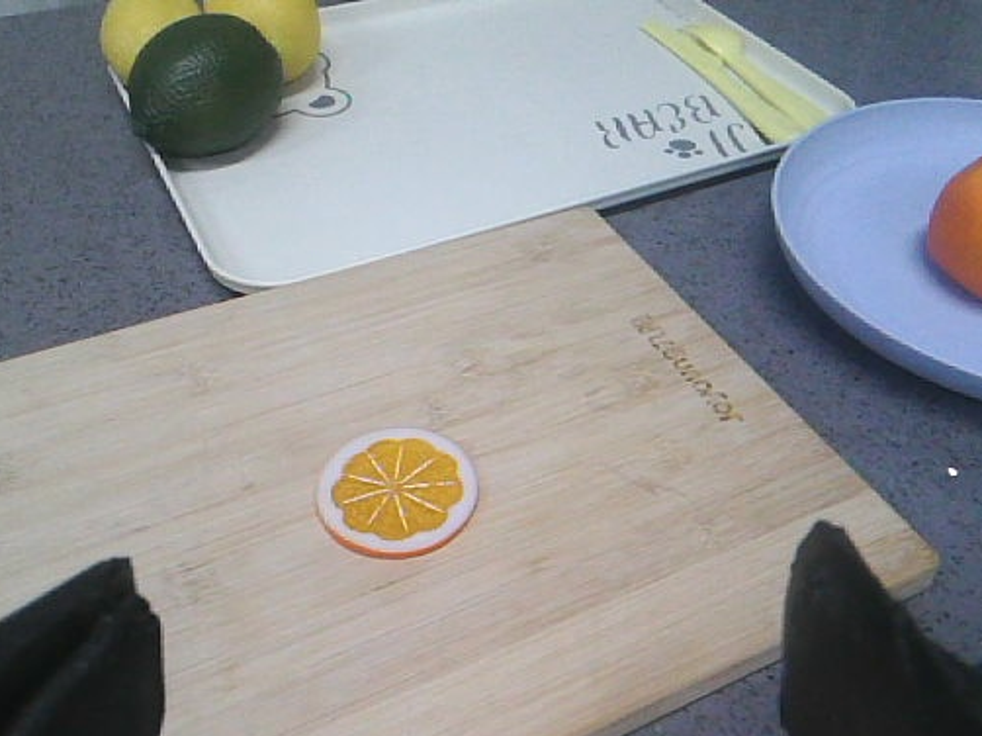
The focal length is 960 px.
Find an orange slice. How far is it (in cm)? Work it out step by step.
Position in the image: (398, 490)
Edge pixels: (317, 493), (476, 493)
Apparent span = 476 − 317 = 159 px
Real span ≈ 5.6 cm
Depth = focal length × real span ÷ apparent span = 960 × 5.6 ÷ 159 = 33.8 cm
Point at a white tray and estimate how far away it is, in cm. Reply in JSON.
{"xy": [448, 118], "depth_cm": 55.5}
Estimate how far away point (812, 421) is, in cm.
39.1
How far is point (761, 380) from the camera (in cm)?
38.5
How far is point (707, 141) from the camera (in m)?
0.54
